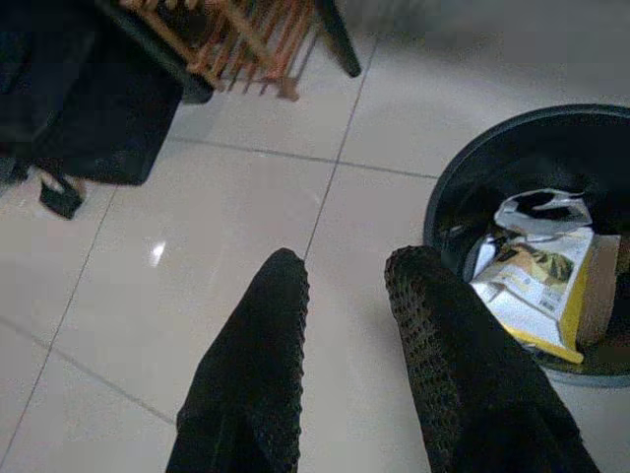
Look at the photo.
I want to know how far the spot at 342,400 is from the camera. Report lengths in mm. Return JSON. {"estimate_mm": 632}
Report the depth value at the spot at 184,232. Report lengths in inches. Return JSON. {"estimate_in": 33.4}
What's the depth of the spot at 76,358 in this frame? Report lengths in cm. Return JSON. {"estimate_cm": 87.9}
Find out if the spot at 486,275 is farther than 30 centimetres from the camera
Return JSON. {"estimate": true}
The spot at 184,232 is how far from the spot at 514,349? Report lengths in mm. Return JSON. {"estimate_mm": 846}
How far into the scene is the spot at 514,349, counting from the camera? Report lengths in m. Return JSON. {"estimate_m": 0.064}
